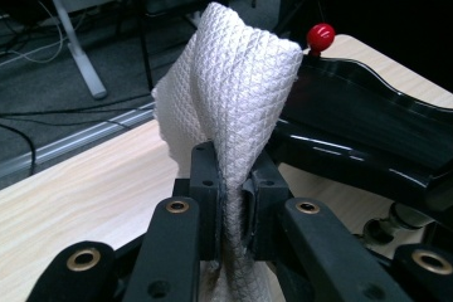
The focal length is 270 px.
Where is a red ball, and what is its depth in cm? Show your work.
Pixel: (320, 37)
Edge pixels: (311, 29), (328, 46)
Span in the image = √((328 - 311)² + (46 - 29)²) = 24 px
Physical span ≈ 2.9 cm
Distance = focal length · physical span / span in the image = 270 · 2.9 / 24 = 32.6 cm
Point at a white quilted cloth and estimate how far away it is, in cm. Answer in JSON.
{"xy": [219, 93], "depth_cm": 9.0}
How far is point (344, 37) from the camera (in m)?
0.57
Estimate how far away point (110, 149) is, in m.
0.40
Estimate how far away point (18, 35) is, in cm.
163.7
